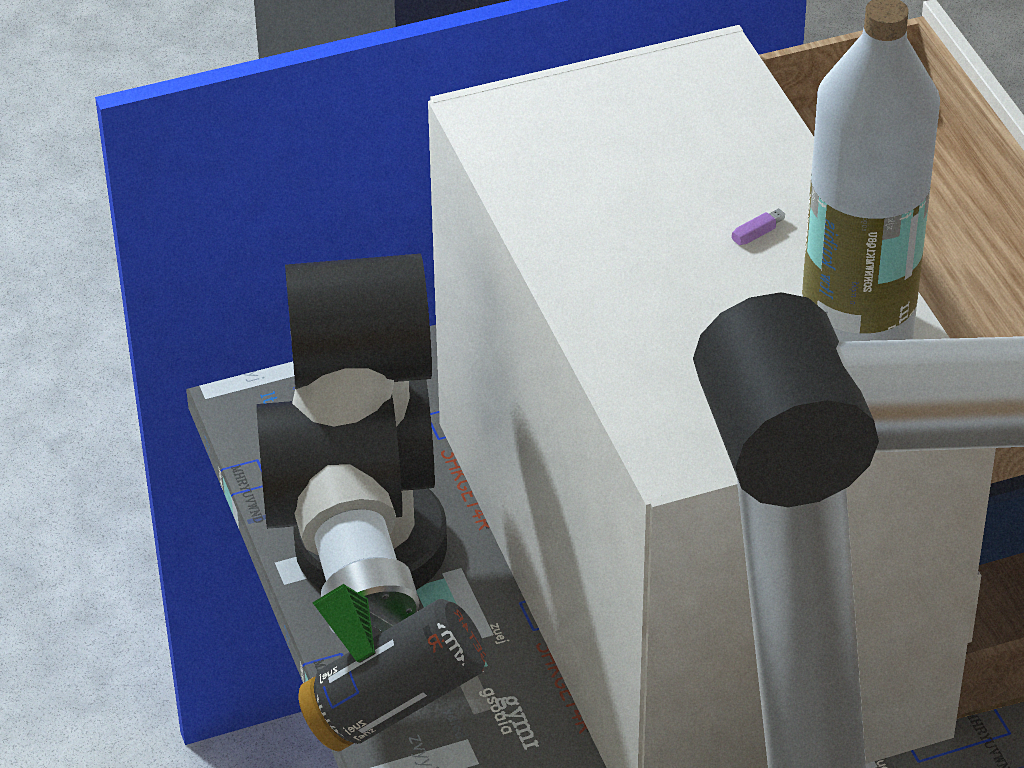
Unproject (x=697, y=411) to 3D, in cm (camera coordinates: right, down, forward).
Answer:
(14.0, 2.1, 229.7)

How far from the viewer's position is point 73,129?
4.343 metres

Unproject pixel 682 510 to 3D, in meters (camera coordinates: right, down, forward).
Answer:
(0.125, 0.093, 2.240)

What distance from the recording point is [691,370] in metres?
2.328

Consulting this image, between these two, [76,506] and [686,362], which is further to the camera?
[76,506]

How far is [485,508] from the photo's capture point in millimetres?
2737

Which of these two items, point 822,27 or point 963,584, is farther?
point 822,27

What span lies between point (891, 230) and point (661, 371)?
21.7cm

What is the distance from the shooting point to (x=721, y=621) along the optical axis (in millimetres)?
2345

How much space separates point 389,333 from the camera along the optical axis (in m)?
2.456

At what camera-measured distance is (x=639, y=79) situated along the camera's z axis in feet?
8.471

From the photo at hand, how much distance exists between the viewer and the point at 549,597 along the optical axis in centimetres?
258.7

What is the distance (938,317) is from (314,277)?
0.512 m

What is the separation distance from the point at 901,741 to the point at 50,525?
154.6 centimetres

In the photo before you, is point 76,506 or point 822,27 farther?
point 822,27

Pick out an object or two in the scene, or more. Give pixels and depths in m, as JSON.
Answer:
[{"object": "plug", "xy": [757, 227], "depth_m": 2.429}, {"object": "jar", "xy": [393, 676], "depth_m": 2.356}]

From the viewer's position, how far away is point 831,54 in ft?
8.739

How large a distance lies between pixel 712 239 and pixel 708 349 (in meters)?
0.461
